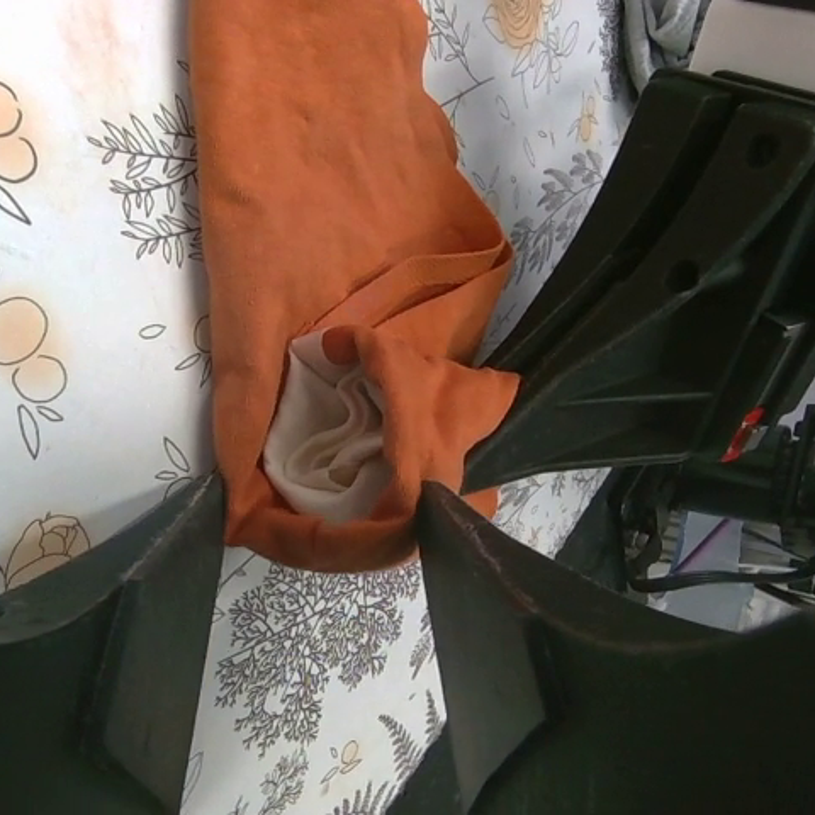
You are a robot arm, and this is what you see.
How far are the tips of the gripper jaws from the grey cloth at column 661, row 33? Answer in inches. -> Estimated at 10.6 inches.
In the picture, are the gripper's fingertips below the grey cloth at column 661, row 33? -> Yes.
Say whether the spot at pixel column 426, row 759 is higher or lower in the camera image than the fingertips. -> The spot at pixel column 426, row 759 is lower in the camera image.
